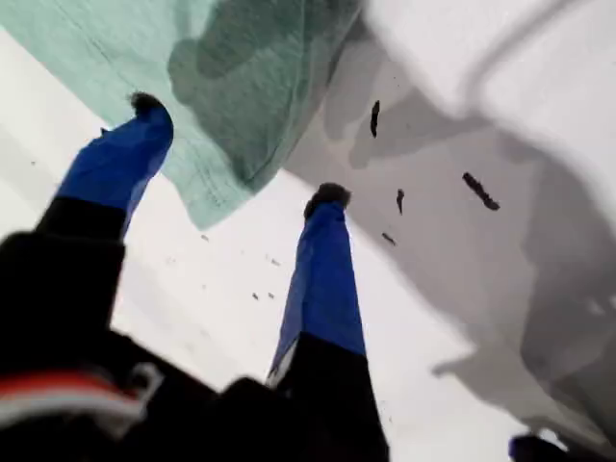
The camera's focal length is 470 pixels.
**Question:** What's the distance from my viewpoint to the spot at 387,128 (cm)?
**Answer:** 15.8 centimeters

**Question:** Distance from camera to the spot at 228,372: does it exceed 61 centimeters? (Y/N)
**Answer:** N

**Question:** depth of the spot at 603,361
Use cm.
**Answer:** 17.9 centimeters

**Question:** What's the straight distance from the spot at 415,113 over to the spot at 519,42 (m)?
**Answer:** 0.034 meters

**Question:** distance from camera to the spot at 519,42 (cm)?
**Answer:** 13.0 centimeters

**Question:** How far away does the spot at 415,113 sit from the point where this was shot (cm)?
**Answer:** 15.1 centimeters

